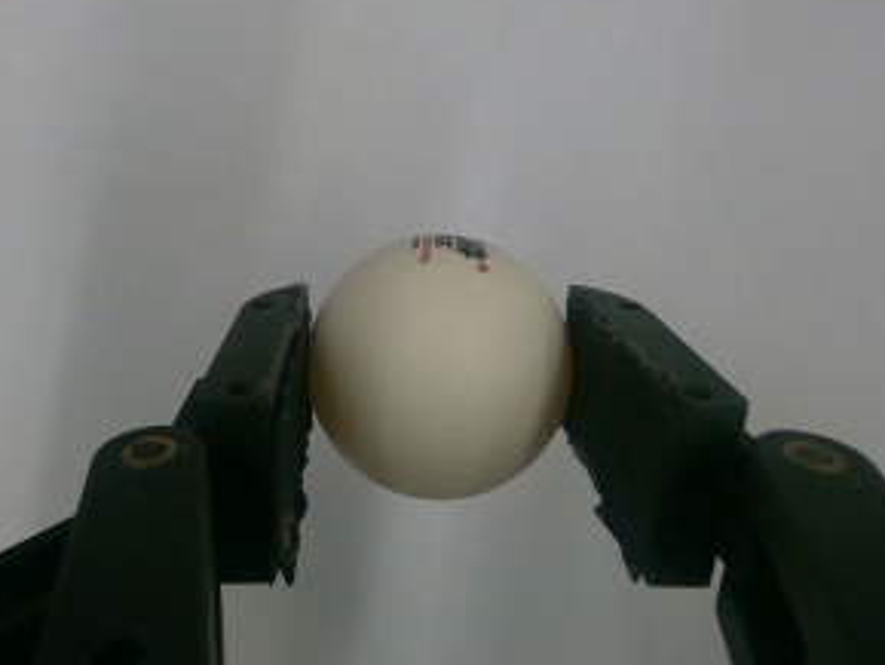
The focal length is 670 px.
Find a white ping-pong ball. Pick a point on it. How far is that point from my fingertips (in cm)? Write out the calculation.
Where the fingertips would meet: pixel (436, 341), depth ≈ 11.4 cm
White ping-pong ball: pixel (439, 341), depth ≈ 7.6 cm
Forward = object depth − fingertip depth = 7.6 − 11.4 = -3.8 cm
Right of the fingertips ≈ -0.3 cm
Down from the fingertips ≈ -0.2 cm
Straight-line distance = √(forward² + right² + down²) = √((-3.8)² + (-0.3)² + (-0.2)²) = 3.8 cm
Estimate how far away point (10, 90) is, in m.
0.217
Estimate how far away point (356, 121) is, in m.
0.203
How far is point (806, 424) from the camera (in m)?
0.183
